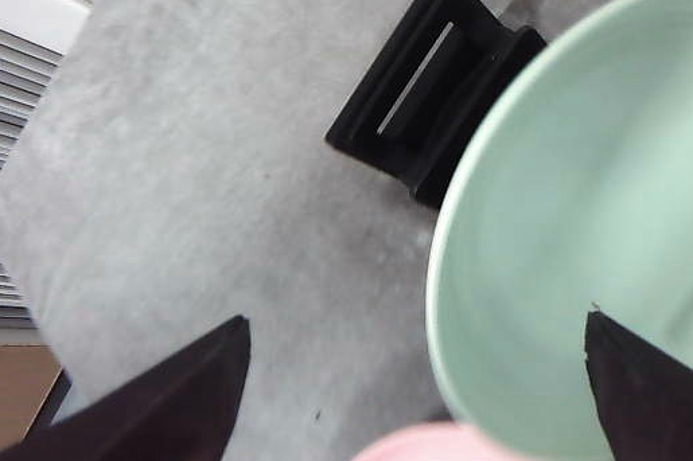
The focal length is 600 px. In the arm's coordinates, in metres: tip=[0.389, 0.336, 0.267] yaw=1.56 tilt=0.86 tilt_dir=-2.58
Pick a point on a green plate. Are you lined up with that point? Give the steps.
Green plate: at (646, 180)
Spot straight below the gripper: (656, 368)
Error right in the picture ≈ 0.021 m
Error up in the picture ≈ 0.070 m
Picture right, in the arm's axes = (cos(yaw), sin(yaw)) = (cos(1.56), sin(1.56)) = (0.011, 1.000)
Picture up, in the arm's axes = (-sin(yaw), cos(yaw)) = (-1.000, 0.011)
Move = error right × picture right + error up × picture up = 0.021 × (0.011, 1.000) + 0.070 × (-1.000, 0.011) = (-0.070, 0.022) m
New position = tip + move = (0.389, 0.336) + (-0.070, 0.022) = (0.319, 0.358) m
Length of the move = √((-0.070)² + 0.022²) = 0.073 m
Lined up (within 0.02 m)? 0.073 ≥ 0.02, so no
